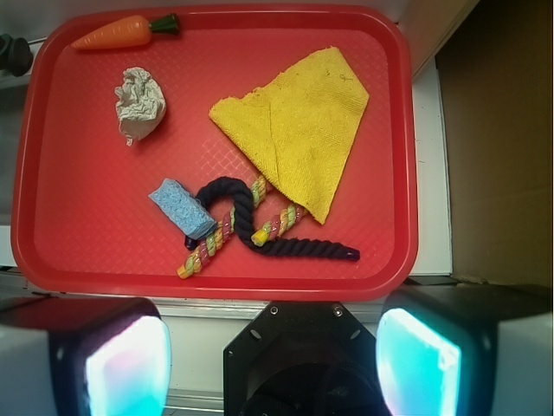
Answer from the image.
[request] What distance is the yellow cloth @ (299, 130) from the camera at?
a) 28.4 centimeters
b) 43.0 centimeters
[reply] a
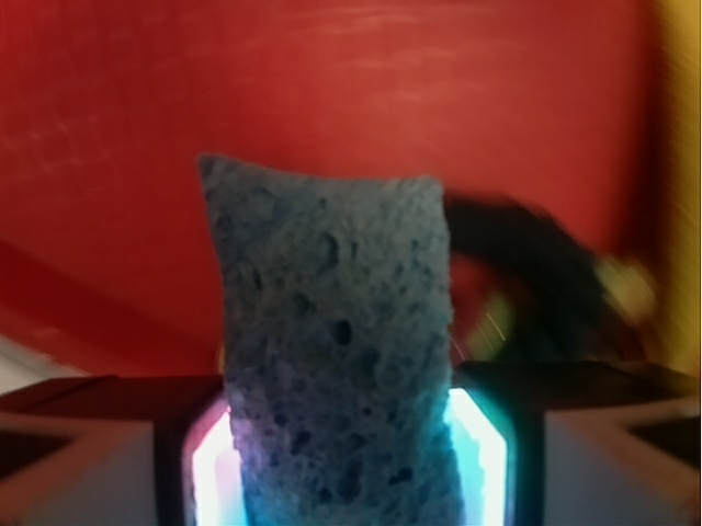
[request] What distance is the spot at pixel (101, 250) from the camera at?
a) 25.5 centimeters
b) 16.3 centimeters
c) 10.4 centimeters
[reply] c
